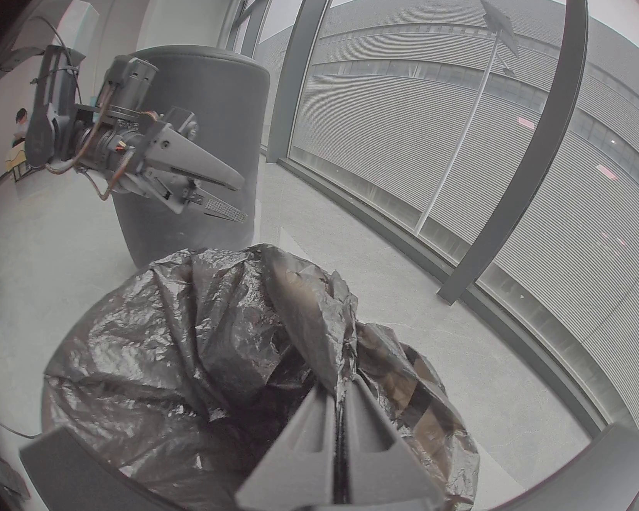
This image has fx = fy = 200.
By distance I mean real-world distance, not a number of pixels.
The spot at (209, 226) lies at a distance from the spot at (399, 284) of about 0.536 metres.
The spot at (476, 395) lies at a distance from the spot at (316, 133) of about 1.424 metres.
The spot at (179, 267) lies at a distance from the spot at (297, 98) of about 1.553 metres.
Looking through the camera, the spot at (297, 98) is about 1.213 metres away.
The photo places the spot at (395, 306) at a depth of 0.508 metres.
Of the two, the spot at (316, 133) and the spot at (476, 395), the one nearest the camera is the spot at (476, 395).
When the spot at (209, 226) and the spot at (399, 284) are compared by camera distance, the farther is the spot at (399, 284).
